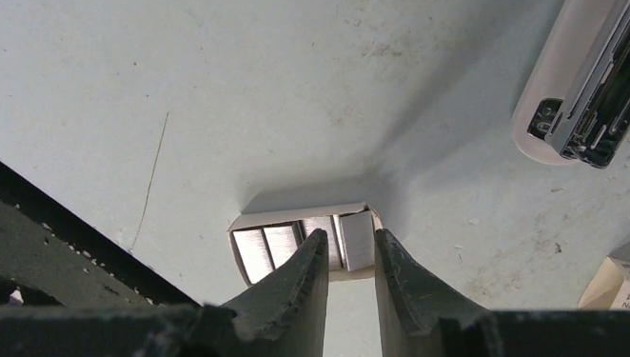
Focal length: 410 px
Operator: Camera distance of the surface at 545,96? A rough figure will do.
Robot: approx. 132 mm
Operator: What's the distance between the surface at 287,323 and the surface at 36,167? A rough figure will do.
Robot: approx. 159 mm
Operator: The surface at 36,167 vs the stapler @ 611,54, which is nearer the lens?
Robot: the stapler @ 611,54
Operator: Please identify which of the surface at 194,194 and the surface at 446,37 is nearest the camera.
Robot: the surface at 446,37
